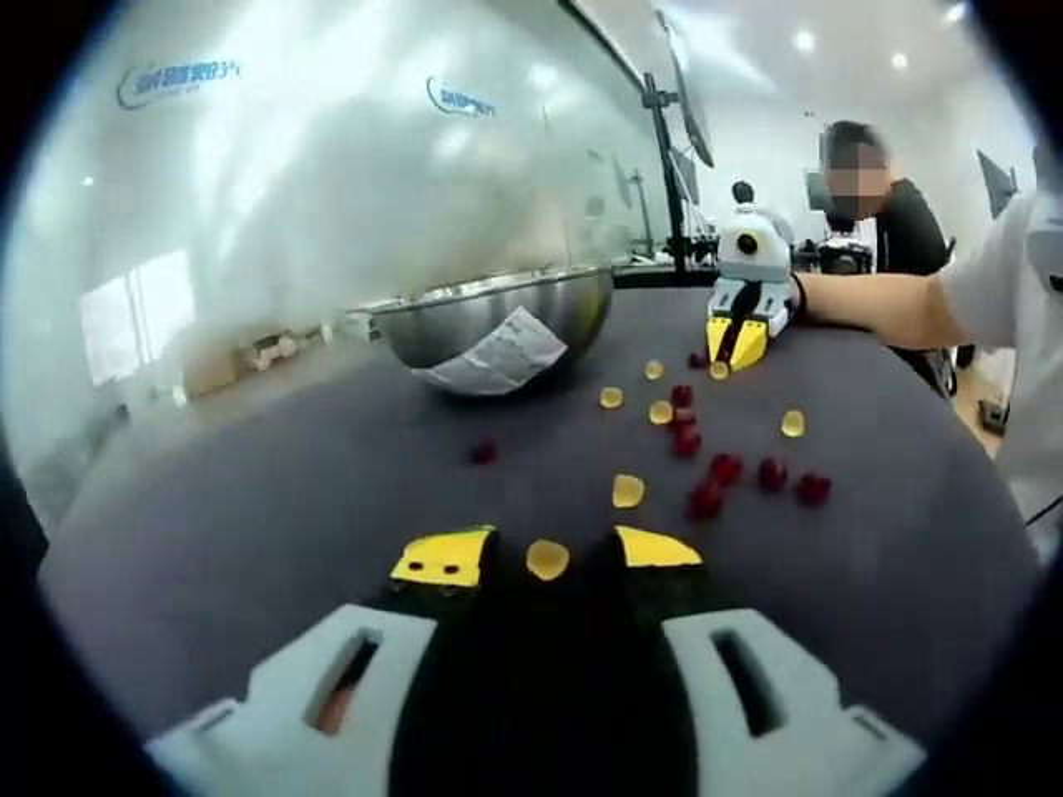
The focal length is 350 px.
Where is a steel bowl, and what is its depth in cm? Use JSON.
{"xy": [489, 336], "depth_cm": 20.5}
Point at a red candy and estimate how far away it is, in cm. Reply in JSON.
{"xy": [724, 469], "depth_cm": 14.5}
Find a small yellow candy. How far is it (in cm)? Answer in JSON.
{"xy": [628, 488], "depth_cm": 15.3}
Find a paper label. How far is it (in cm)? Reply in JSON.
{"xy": [522, 347], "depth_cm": 21.6}
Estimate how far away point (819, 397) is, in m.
0.198
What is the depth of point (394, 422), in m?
0.272
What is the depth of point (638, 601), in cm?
7.2
